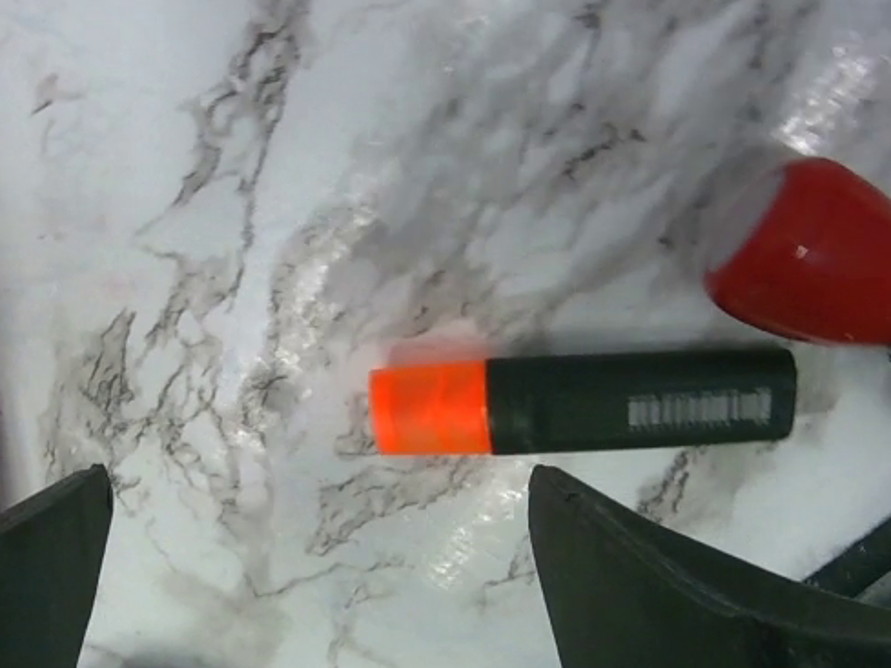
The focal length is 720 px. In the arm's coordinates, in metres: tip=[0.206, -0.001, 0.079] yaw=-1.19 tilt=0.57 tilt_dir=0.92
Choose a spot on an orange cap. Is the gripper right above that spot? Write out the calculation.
Orange cap: at (430, 408)
Going straight down, the gripper lands at: (385, 394)
Gap right in the picture ≈ 0.014 m
Gap up in the picture ≈ -0.001 m
Picture right, in the arm's axes = (cos(yaw), sin(yaw)) = (cos(-1.19), sin(-1.19)) = (0.372, -0.928)
Picture up, in the arm's axes = (-sin(yaw), cos(yaw)) = (0.928, 0.372)
Move = gap right · picture right + gap up · picture up = 0.014 · (0.372, -0.928) + (-0.001) · (0.928, 0.372) = (0.004, -0.013) m
New position = tip + move = (0.206, -0.001) + (0.004, -0.013) = (0.210, -0.014) m
Distance to move = √(0.004² + (-0.013)²) = 0.014 m
Lined up (within 0.02 m)? 0.014 < 0.02, so yes
